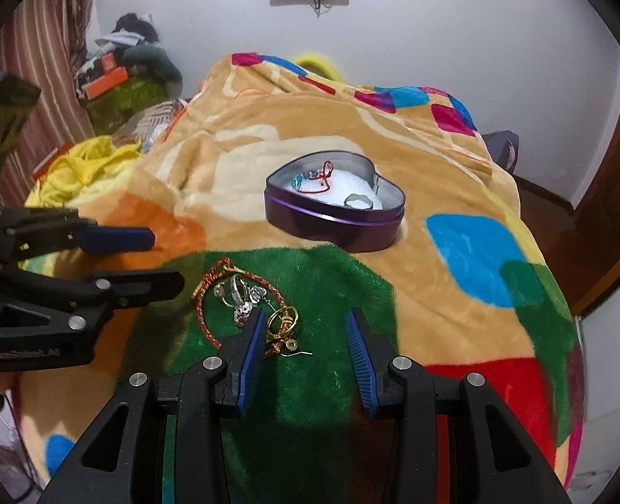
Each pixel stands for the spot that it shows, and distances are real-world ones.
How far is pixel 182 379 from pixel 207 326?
68 millimetres

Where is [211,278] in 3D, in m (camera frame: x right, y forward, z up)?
(-0.063, 0.152, -0.017)

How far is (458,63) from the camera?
34.25 inches

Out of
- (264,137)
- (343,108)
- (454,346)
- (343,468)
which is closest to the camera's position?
(343,468)

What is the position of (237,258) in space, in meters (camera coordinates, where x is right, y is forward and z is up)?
(-0.050, 0.169, -0.004)

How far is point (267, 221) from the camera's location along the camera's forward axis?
19.2cm

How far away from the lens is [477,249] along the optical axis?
0.578 ft

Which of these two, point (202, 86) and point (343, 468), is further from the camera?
point (202, 86)

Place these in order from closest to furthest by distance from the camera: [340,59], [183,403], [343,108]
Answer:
1. [183,403]
2. [343,108]
3. [340,59]

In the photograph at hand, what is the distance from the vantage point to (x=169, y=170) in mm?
235

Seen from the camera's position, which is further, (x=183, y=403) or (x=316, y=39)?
(x=316, y=39)

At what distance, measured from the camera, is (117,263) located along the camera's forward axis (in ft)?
0.428

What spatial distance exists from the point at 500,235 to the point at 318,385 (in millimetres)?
209

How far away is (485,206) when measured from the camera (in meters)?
0.211

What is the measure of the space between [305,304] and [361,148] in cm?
20.6

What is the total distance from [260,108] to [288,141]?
9.4cm

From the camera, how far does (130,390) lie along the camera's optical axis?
5.5 centimetres

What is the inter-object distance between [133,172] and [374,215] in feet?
0.715

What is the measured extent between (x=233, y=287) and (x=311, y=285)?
0.049m

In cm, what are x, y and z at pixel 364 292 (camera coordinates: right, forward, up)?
(3.2, 14.3, -2.3)

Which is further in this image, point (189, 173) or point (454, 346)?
point (189, 173)

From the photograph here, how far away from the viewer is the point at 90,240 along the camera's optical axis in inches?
4.44

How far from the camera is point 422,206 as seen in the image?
0.700ft
